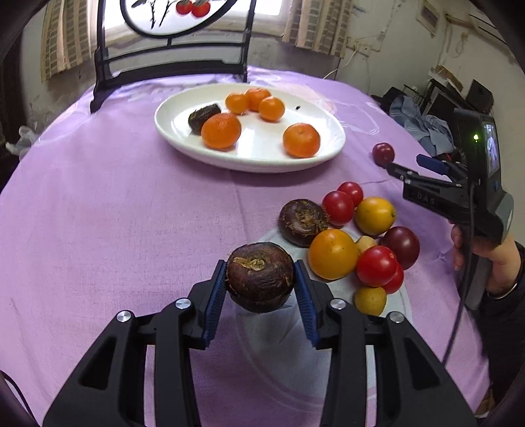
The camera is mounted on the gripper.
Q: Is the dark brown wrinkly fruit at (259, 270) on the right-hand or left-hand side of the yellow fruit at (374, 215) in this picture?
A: left
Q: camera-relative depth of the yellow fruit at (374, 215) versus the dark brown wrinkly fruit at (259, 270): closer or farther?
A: farther
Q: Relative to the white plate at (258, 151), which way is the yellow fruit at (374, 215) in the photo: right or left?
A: right
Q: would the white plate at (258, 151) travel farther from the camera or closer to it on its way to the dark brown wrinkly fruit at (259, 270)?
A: closer
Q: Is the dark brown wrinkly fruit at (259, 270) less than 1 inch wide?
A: No.
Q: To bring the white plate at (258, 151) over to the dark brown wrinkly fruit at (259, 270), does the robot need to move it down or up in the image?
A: down
